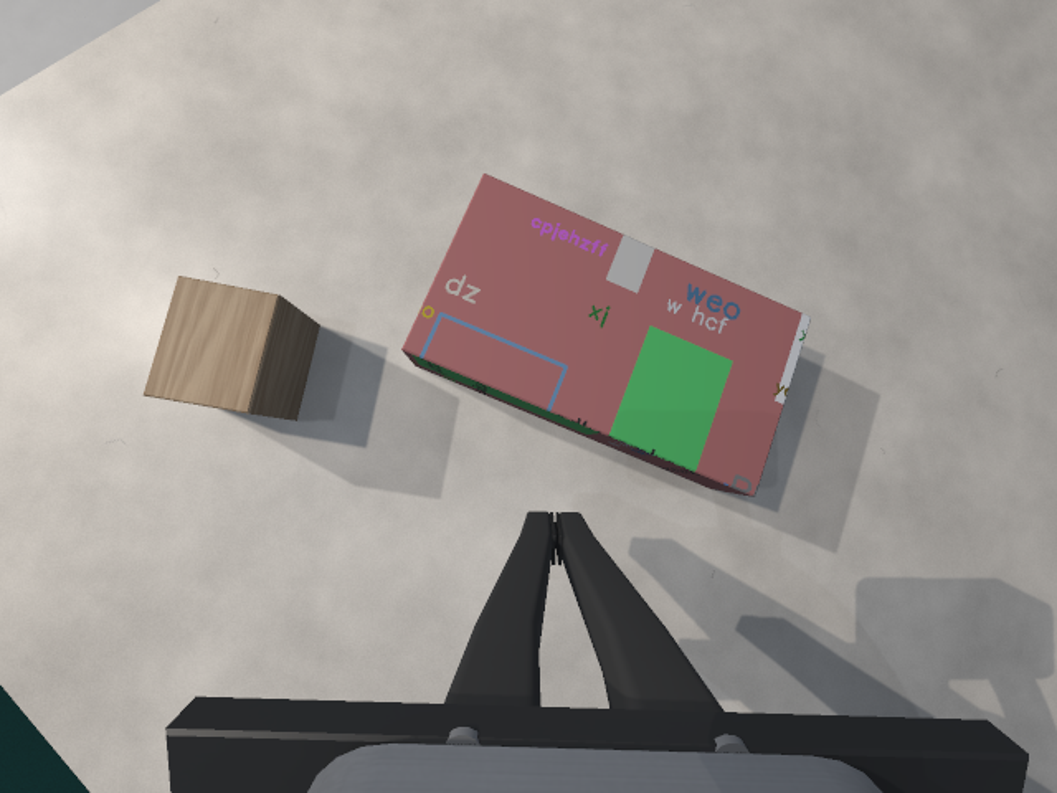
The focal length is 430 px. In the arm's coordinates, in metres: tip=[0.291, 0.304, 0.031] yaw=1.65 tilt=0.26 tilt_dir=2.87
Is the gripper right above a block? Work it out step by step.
Block: at (233, 351)
Where the gripper would land: (533, 501)
Gap right in the picture: about -0.122 m
Gap up in the picture: about 0.059 m
Picture right, in the arm's axes = (cos(yaw), sin(yaw)) = (cos(1.65), sin(1.65)) = (-0.079, 0.997)
Picture up, in the arm's axes = (-sin(yaw), cos(yaw)) = (-0.997, -0.079)
Move = gap right * picture right + gap up * picture up = -0.122 * (-0.079, 0.997) + 0.059 * (-0.997, -0.079) = (-0.049, -0.126) m
New position = tip + move = (0.291, 0.304) + (-0.049, -0.126) = (0.242, 0.178) m
Length of the move = sqrt((-0.049)^2 + (-0.126)^2) = 0.135 m
Lined up (within 0.02 m)? 0.135 >= 0.02, so no
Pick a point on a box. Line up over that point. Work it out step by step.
Box: at (610, 339)
Where the gripper would land: (533, 501)
Gap right in the picture: about 0.027 m
Gap up in the picture: about 0.073 m
Picture right, in the arm's axes = (cos(yaw), sin(yaw)) = (cos(1.65), sin(1.65)) = (-0.079, 0.997)
Picture up, in the arm's axes = (-sin(yaw), cos(yaw)) = (-0.997, -0.079)
Move = gap right * picture right + gap up * picture up = 0.027 * (-0.079, 0.997) + 0.073 * (-0.997, -0.079) = (-0.075, 0.021) m
New position = tip + move = (0.291, 0.304) + (-0.075, 0.021) = (0.216, 0.325) m
Length of the move = sqrt((-0.075)^2 + 0.021^2) = 0.078 m
Lined up already (within 0.02 m)? 0.078 >= 0.02, so no
